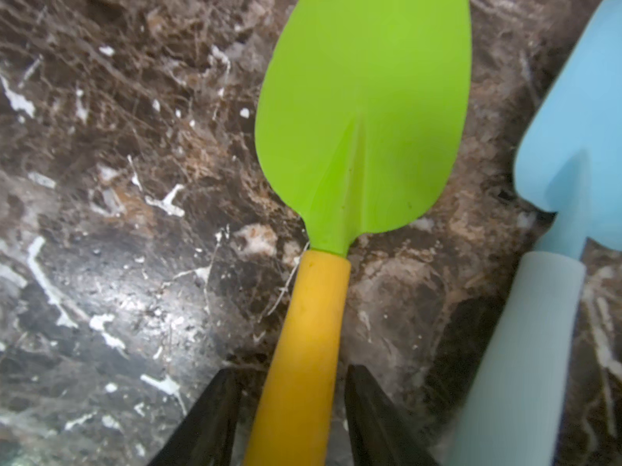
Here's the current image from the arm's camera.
depth of the point at (383,135): 0.088 m
the point at (180,134) range from camera: 0.091 m
the point at (226,447) camera depth: 0.081 m
depth reading for the point at (258,161): 0.096 m
the point at (144,267) range from camera: 0.091 m
